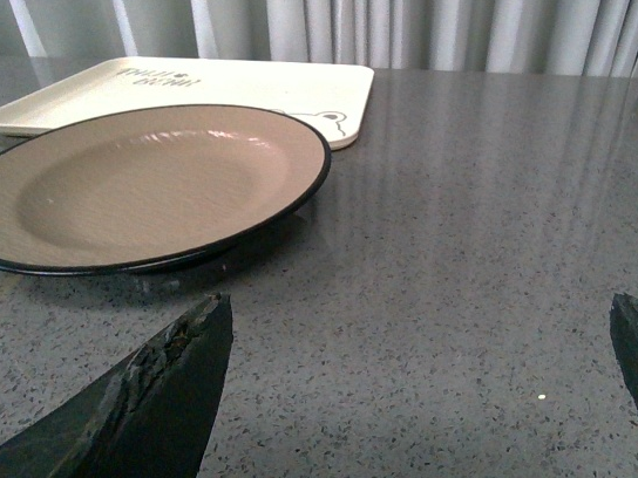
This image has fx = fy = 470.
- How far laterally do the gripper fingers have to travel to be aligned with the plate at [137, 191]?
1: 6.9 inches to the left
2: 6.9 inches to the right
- 1: 6.9 inches to the left
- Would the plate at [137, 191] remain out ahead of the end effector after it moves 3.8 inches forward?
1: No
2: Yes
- 2: Yes
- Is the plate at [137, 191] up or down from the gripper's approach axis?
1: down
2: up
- 1: down
